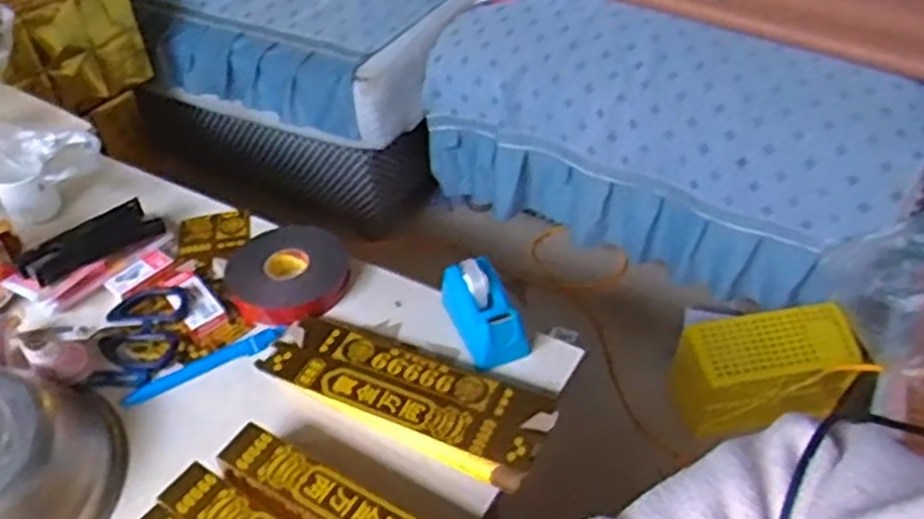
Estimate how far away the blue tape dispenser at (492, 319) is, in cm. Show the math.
Edges: (457, 263), (510, 363)
Physical size ≈ 11.4 cm
Apparent size = √((510 - 457)² + (363 - 263)²) = 113 px
Focal length ≈ 760 px
Depth = focal length × physical size / apparent size = 760 × 11.4 / 113 = 76.7 cm
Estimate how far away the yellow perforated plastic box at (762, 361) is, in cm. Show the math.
Edges: (676, 404), (879, 367)
Physical size ≈ 33.3 cm
Apparent size = √((879 - 676)² + (404 - 367)²) = 206 px
Depth = focal length × physical size / apparent size = 760 × 33.3 / 206 = 122.9 cm
